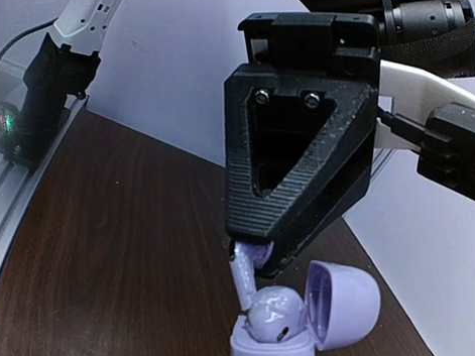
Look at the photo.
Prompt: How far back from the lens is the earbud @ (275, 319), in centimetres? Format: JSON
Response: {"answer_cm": 7.4}

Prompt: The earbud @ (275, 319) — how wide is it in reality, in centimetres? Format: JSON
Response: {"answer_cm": 1.4}

